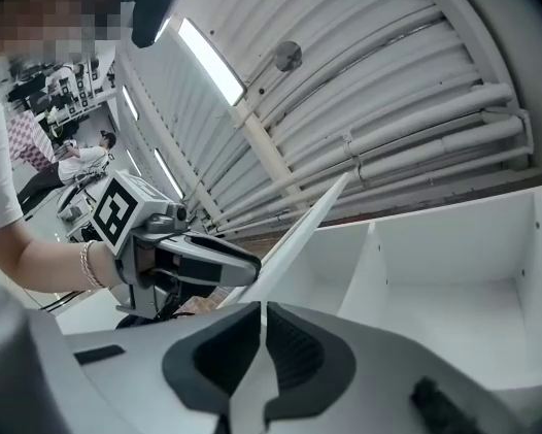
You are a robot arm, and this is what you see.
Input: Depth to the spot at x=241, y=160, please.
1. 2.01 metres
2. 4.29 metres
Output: 1.
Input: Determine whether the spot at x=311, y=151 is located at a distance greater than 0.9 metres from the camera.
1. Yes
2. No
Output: 1.
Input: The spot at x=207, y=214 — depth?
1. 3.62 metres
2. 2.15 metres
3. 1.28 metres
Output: 1.
